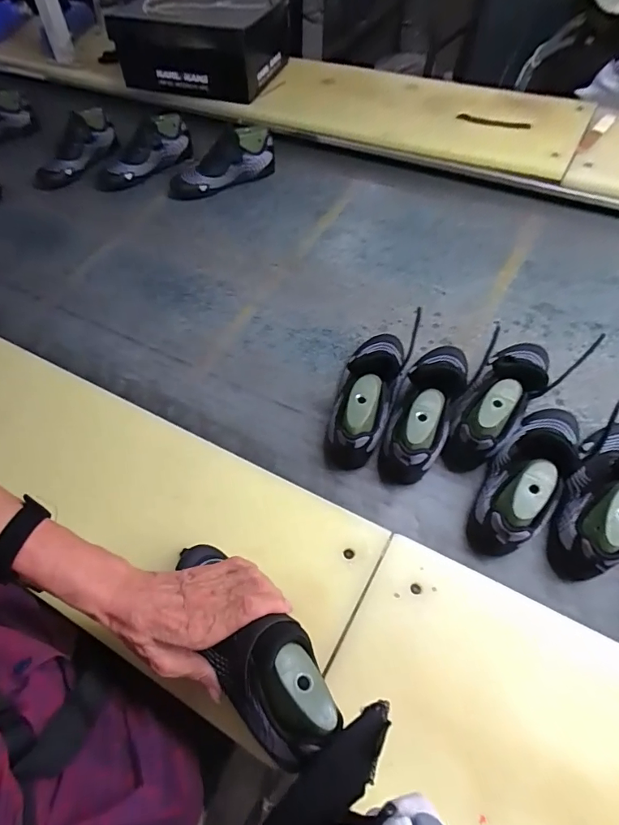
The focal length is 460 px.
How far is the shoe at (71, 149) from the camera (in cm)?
100.4
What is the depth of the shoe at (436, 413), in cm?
60.8
